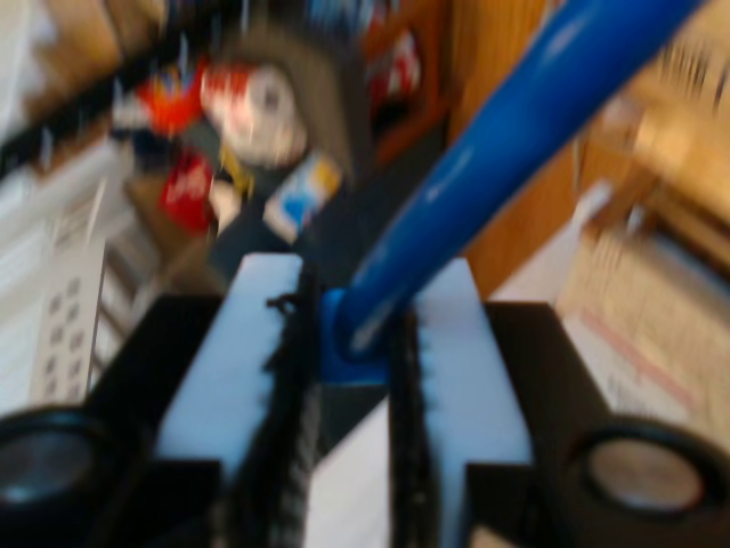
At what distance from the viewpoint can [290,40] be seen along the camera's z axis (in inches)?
61.44

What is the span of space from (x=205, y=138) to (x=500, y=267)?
1.046 metres

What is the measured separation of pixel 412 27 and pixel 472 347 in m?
1.779

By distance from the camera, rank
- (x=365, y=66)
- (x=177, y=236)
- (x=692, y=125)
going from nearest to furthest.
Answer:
1. (x=692, y=125)
2. (x=365, y=66)
3. (x=177, y=236)

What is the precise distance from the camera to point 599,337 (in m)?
1.450

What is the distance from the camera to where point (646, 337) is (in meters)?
1.344

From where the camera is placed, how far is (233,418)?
0.223 feet

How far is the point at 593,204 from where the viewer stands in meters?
1.771

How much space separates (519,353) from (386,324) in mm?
18

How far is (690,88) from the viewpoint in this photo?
1.311 ft

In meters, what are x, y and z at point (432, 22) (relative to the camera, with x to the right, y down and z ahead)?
(0.152, -0.637, 1.786)

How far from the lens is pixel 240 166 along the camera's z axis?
1949 millimetres

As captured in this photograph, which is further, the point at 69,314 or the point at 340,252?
the point at 69,314

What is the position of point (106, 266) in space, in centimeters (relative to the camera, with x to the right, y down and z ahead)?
(-139.9, -2.7, 366.4)

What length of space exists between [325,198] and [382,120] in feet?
0.886

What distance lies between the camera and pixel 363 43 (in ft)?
5.347

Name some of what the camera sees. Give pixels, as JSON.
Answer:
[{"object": "cable", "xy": [502, 148]}]
